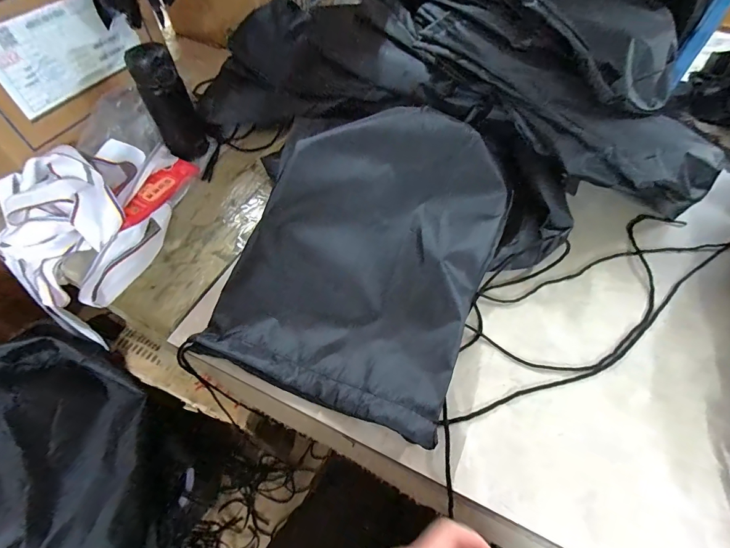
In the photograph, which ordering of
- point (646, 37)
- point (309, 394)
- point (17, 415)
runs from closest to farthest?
1. point (309, 394)
2. point (646, 37)
3. point (17, 415)

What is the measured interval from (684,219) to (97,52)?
2.852 feet

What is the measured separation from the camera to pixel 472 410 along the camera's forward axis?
367mm

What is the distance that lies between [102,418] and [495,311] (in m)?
0.674

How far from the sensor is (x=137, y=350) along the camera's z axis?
0.682 meters

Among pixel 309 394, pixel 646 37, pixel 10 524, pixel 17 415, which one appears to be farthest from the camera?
pixel 17 415

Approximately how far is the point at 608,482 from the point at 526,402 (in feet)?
0.297

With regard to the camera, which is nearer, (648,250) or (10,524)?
(648,250)

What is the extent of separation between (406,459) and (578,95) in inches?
17.60

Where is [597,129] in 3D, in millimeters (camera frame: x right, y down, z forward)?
(277, -171, 435)

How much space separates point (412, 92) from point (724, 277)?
0.474 metres

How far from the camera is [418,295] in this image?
41.2 cm

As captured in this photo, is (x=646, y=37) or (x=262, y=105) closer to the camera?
(x=646, y=37)

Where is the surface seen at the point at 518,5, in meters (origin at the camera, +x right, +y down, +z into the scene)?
(0.193, -0.336, 0.458)

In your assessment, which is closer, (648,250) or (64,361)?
(648,250)

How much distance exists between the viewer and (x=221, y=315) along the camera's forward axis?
413 mm

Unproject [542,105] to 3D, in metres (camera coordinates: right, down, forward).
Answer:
(0.221, -0.209, 0.454)

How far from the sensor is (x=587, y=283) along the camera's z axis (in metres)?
0.453

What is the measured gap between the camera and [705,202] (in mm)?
537

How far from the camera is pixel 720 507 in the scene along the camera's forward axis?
317 millimetres

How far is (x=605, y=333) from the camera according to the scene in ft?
1.348

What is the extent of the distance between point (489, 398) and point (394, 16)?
602 millimetres

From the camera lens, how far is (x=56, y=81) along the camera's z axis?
0.491 metres
